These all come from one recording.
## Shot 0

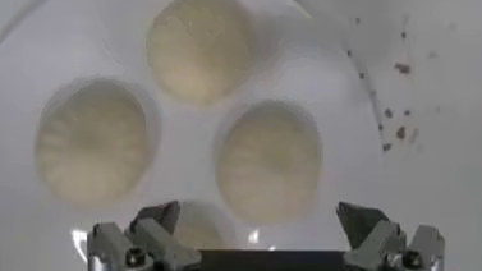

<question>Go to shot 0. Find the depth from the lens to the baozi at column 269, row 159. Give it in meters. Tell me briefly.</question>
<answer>Roughly 0.329 m from the viewpoint.</answer>
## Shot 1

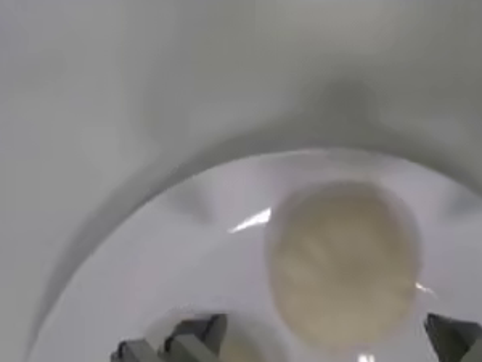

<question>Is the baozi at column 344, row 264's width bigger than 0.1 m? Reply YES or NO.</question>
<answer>NO.</answer>
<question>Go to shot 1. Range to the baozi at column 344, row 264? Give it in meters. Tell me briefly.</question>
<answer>It's about 0.297 m away.</answer>
